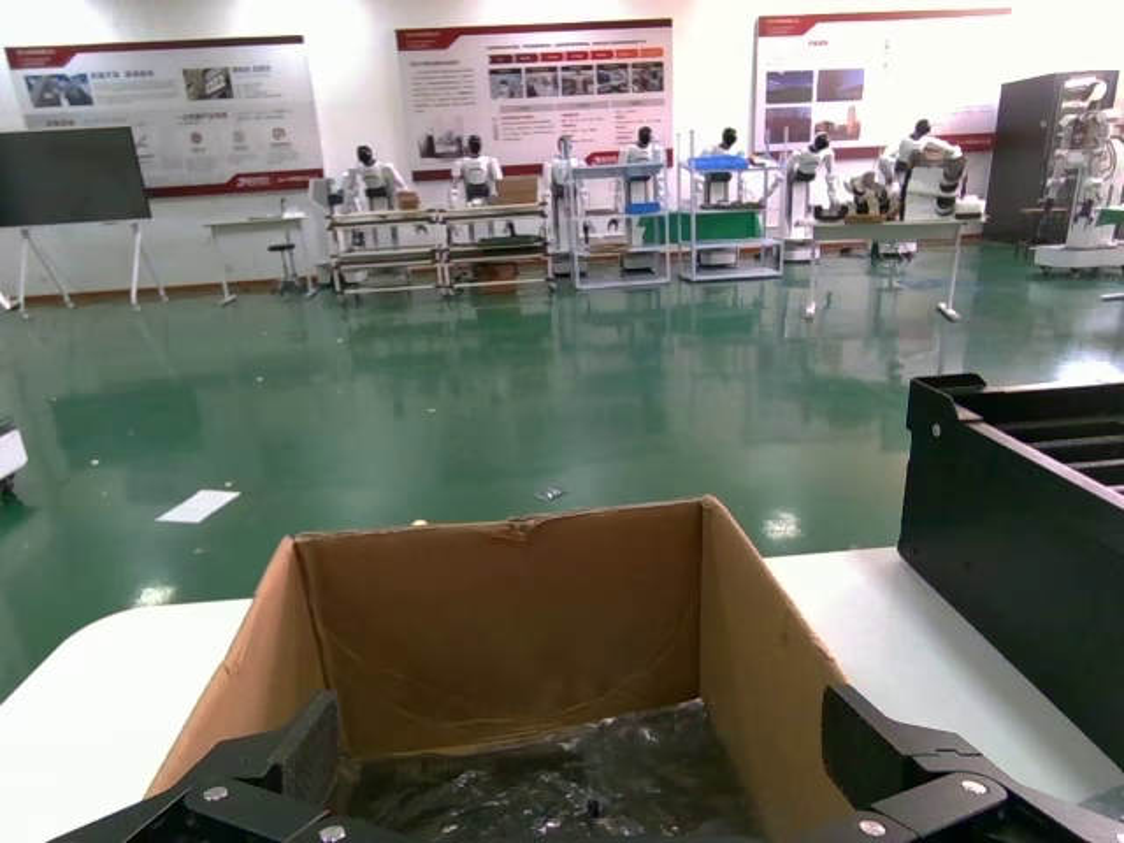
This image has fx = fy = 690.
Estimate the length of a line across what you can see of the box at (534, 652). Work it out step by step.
Real span ≈ 25.3 cm
Edge pixels: (241, 630), (840, 675)
Span in the image = √((840 - 241)² + (675 - 630)²) = 601 px
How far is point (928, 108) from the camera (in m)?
6.563
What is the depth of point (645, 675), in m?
0.420
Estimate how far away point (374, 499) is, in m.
2.614
